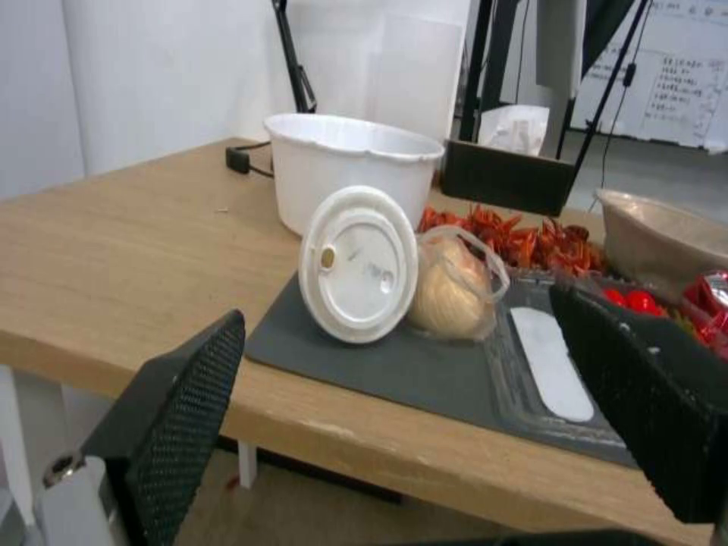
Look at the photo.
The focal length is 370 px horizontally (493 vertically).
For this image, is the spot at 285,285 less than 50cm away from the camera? yes
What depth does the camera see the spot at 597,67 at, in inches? I'd say 87.6in.
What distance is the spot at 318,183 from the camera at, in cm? Close to 37.8cm.
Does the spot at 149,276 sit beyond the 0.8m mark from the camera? no
